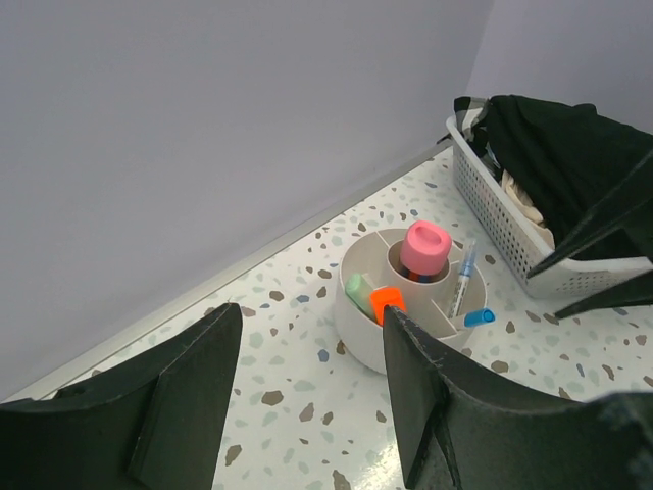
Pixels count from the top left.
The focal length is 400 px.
Q1. Is it point [34, 110] or point [363, 440] that's farther from the camera?
Options: point [363, 440] | point [34, 110]
A1. point [363, 440]

Q2. Point [265, 190] further away than point [363, 239]?
Options: Yes | No
A2. Yes

Q3. Depth-wise, point [38, 234] or point [380, 157]: which comes first?
Options: point [38, 234] | point [380, 157]
A3. point [38, 234]

Q4. Would you say point [81, 172] sits under 60 cm away from the camera?
Options: Yes | No
A4. Yes

Q5. Kindly provide the distance between point [265, 190] and point [363, 239].
Options: 16.3 cm | 66.3 cm | 8.1 cm | 32.9 cm
A5. 16.3 cm

